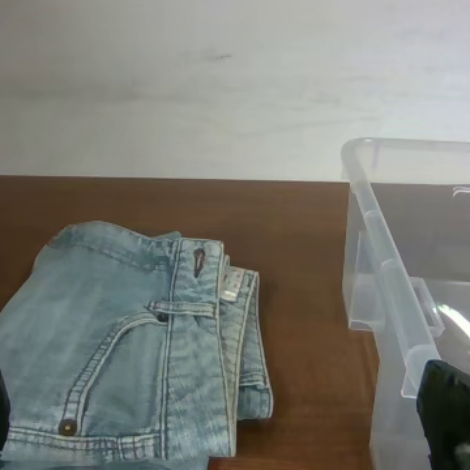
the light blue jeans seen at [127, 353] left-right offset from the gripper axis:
Left by 6.1 centimetres
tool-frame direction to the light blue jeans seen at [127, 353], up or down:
Down
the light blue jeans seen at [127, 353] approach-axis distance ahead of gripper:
15.4 centimetres
